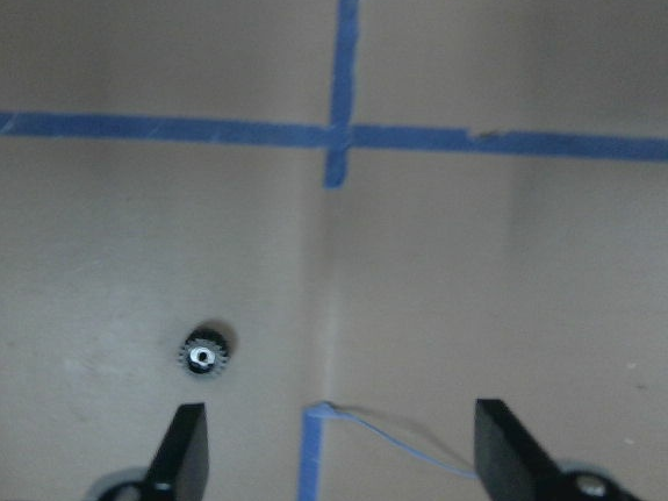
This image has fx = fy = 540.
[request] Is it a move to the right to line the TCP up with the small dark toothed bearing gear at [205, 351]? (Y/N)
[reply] N
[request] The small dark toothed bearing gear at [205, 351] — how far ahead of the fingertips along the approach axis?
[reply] Approx. 0.086 metres.
